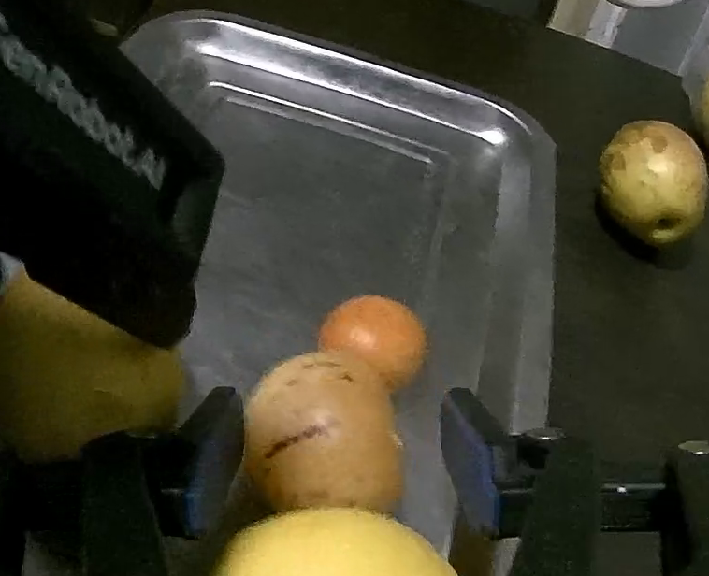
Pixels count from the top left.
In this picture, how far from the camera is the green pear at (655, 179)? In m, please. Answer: 0.281m
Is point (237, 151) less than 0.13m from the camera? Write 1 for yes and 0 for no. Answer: 0
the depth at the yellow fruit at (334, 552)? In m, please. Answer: 0.130m
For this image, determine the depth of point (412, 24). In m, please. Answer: 0.414m
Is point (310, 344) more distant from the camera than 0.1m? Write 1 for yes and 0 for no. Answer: 1
